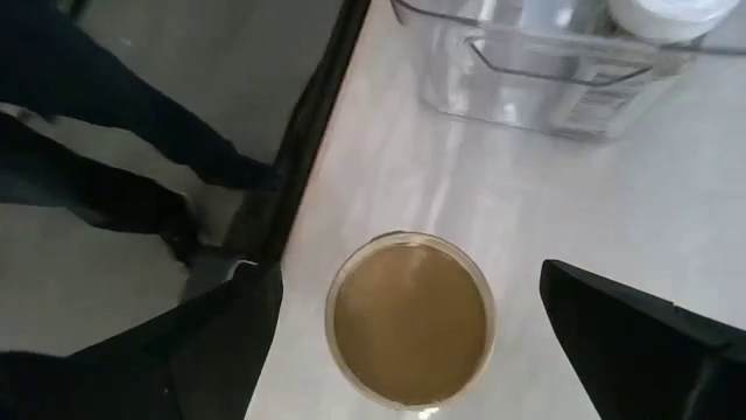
how much further does the gripper need to advance to be level with the tan-topped jar
No need to be exact.
In the gripper's forward direction, the gap from the tips to the tan-topped jar measures 1cm.
